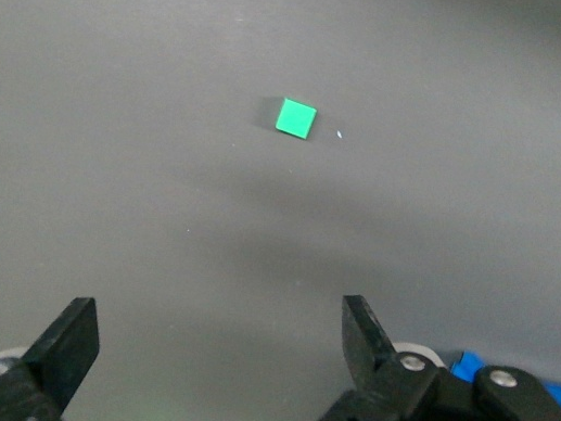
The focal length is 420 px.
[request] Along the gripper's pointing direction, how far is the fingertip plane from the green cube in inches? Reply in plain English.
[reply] Ignoring sideways offset, the green cube is ahead of the fingertips along the approach axis by 13.3 inches.
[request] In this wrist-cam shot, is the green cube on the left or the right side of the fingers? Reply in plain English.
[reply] Compared with the jaws, the green cube is off to the right.
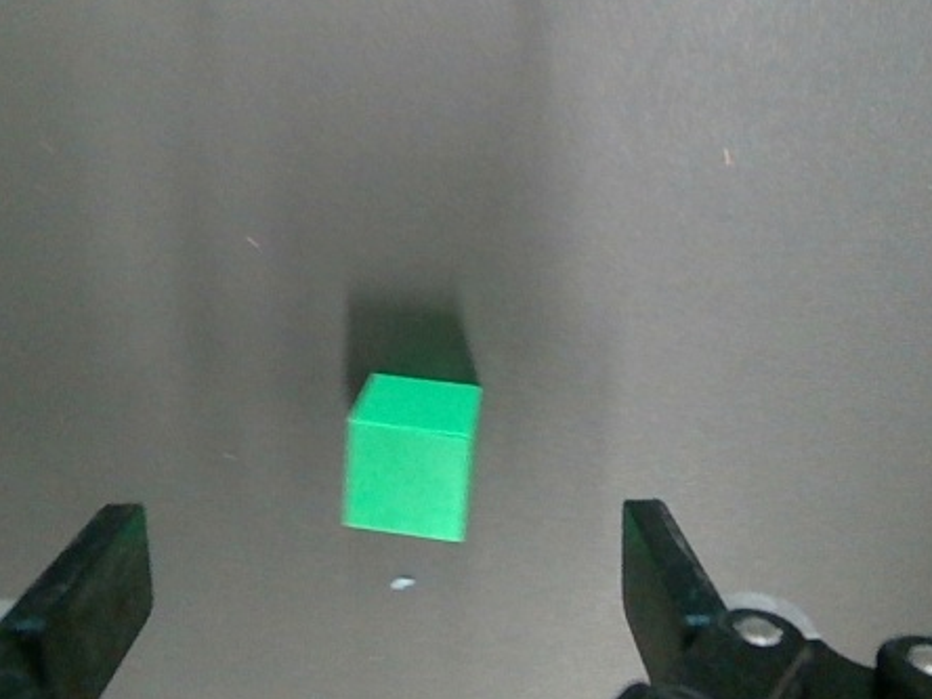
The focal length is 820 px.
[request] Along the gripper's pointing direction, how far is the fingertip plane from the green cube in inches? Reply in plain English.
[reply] Ignoring sideways offset, the green cube is ahead of the fingertips along the approach axis by 2.5 inches.
